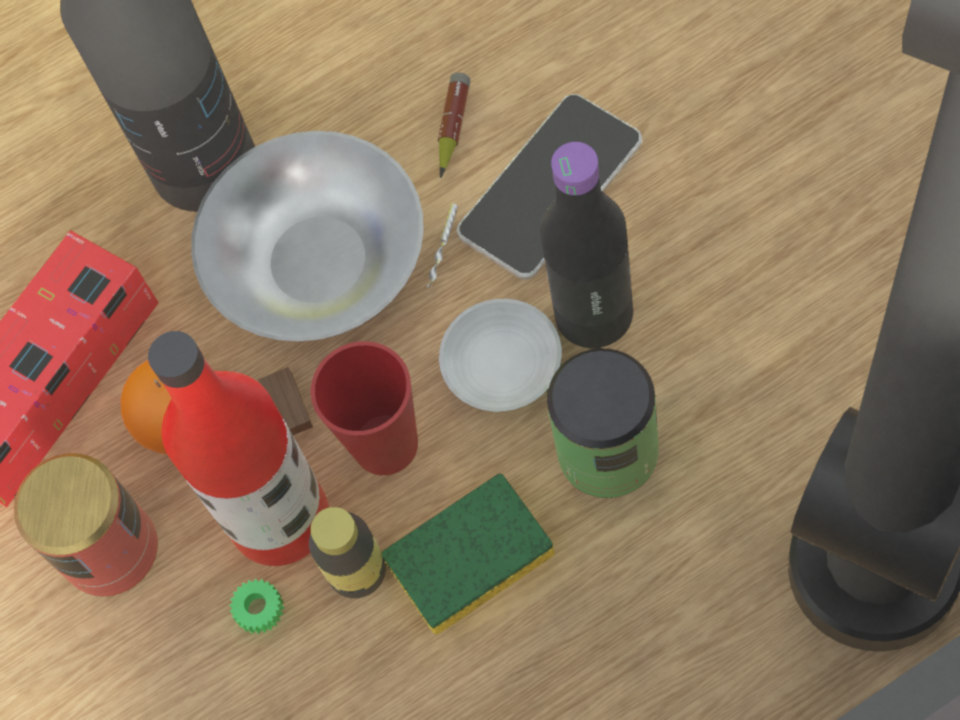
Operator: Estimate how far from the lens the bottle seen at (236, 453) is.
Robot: 1.18 meters
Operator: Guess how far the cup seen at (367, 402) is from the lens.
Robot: 1.37 meters
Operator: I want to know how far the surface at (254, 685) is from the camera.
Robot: 1.32 meters
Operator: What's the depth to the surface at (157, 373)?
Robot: 1.09 meters
